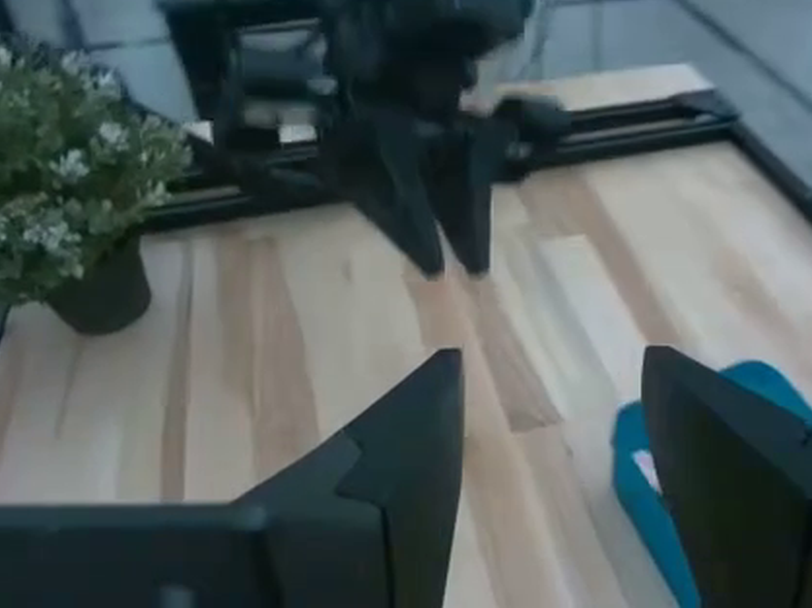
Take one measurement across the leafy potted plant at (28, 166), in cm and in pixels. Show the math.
Physical span: about 16.5 cm
Endpoints: (17, 303), (38, 48)
Apparent span = sqrt((38 - 17)^2 + (303 - 48)^2) = 256 px
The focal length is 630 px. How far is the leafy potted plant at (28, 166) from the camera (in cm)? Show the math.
Depth = focal length * physical span / apparent span = 630 * 16.5 / 256 = 40.6 cm
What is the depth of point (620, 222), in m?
0.62
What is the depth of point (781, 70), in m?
2.77
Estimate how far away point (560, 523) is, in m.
0.41
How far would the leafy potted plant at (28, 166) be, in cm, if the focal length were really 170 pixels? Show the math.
Depth = focal length * physical span / apparent span = 170 * 16.5 / 256 = 11.0 cm
